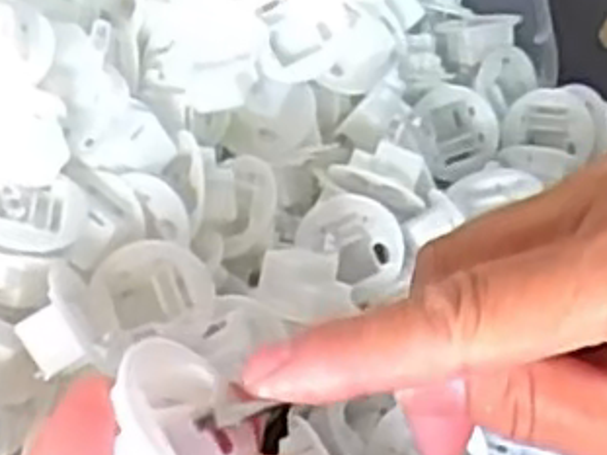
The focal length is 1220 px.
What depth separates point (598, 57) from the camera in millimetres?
493

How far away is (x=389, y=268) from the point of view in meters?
0.374

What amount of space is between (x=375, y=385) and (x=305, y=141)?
0.579 feet

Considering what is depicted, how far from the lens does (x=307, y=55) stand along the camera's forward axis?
1.274ft

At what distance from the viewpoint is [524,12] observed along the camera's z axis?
0.450 meters

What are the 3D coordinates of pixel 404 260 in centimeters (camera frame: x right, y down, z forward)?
(3.1, 1.0, 37.4)

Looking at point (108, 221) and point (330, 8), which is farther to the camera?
point (330, 8)

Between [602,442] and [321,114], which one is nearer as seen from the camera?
[602,442]

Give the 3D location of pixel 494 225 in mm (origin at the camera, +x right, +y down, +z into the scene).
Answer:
(39, 0, 246)

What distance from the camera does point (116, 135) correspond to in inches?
14.17

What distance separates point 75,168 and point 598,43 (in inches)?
9.60

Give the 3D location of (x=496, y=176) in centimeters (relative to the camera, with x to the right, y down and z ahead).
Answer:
(6.3, -1.7, 39.6)

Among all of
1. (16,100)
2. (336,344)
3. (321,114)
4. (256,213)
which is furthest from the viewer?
(321,114)

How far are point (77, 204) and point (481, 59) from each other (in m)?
0.168

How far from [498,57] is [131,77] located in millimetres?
136

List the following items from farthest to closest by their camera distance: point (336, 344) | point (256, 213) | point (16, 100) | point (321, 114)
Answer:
point (321, 114) → point (256, 213) → point (16, 100) → point (336, 344)

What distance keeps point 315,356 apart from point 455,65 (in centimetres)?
23.3

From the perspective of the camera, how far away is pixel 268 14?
1.272ft

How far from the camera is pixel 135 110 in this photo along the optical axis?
36.1 centimetres

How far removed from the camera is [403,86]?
1.338ft

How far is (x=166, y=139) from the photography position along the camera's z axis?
36.0 cm

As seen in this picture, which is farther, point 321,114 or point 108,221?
point 321,114

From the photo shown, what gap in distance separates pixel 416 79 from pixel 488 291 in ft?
0.678
